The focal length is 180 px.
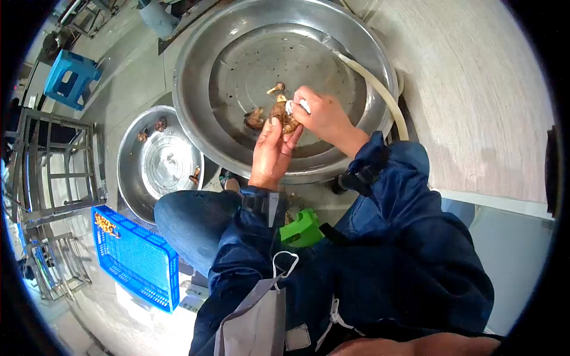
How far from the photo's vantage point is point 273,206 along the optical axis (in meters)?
0.331

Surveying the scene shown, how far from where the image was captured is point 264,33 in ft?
1.996

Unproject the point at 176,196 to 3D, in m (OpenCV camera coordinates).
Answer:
(-0.225, 0.054, 0.350)

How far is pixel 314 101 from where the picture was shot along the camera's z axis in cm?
29.9

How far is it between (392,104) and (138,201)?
3.835ft

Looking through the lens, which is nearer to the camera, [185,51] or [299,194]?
[185,51]

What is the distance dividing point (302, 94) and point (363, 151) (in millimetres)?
151

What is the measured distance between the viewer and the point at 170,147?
788mm

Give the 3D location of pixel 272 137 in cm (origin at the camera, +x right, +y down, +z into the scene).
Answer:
(-1.5, -6.6, 35.1)

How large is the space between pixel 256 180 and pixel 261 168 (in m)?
0.025

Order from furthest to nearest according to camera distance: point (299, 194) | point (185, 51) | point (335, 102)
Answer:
point (299, 194) > point (185, 51) > point (335, 102)

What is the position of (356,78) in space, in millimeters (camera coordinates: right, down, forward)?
(305, -370, 614)

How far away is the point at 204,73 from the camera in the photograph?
0.558m

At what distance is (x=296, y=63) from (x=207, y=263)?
0.718 m

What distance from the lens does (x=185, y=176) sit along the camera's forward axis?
78.5cm

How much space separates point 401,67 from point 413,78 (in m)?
0.082

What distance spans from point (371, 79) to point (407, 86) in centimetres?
36.3

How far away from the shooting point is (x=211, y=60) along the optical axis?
0.560 m

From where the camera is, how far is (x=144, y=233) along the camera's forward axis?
61.5cm

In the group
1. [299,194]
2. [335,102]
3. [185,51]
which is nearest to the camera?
[335,102]

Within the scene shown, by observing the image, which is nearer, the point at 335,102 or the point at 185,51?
the point at 335,102

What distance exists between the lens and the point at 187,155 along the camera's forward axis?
793 millimetres
